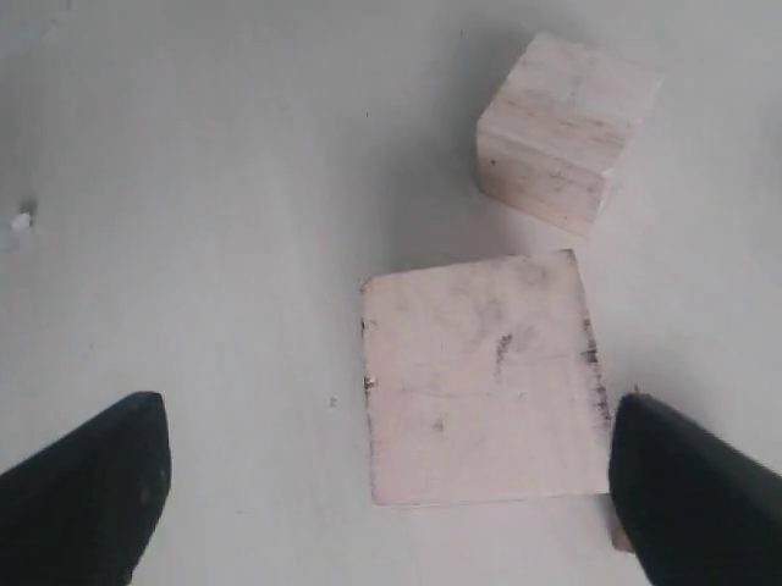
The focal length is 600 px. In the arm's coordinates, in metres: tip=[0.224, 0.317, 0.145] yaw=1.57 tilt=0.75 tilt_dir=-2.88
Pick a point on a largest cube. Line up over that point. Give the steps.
Largest cube: pixel (486, 403)
Going straight down, the gripper lands at: (436, 454)
Error right in the image ≈ 0.016 m
Error up in the image ≈ 0.016 m
Image right, in the arm's axes = (cos(yaw), sin(yaw)) = (cos(1.57), sin(1.57)) = (0.001, 1.000)
Image up, in the arm's axes = (-sin(yaw), cos(yaw)) = (-1.000, 0.001)
Move = error right * image right + error up * image up = 0.016 * (0.001, 1.000) + 0.016 * (-1.000, 0.001) = (-0.016, 0.016) m
New position = tip + move = (0.224, 0.317) + (-0.016, 0.016) = (0.208, 0.333) m
Length of the move = sqrt((-0.016)^2 + 0.016^2) = 0.023 m
Lined up already (within 0.02 m)? 0.023 >= 0.02, so no
